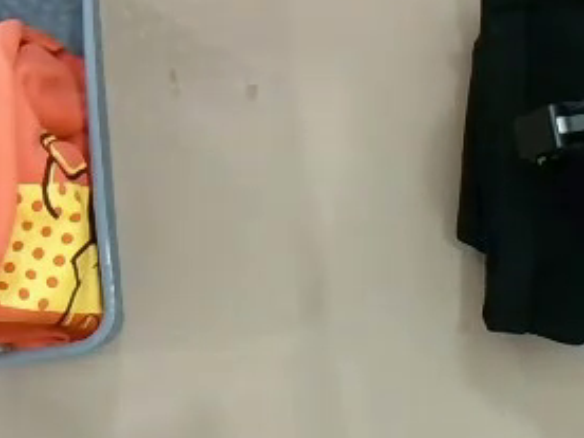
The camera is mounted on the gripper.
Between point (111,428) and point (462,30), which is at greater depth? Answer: Point (462,30), I'd say.
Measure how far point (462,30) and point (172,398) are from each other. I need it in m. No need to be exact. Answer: About 0.35 metres apart.
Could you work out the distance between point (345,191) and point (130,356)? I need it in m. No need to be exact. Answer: ~0.19 metres
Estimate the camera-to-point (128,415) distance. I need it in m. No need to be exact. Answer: I'd estimate 0.50 metres.
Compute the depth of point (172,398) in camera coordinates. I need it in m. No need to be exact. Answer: Approximately 0.50 metres.
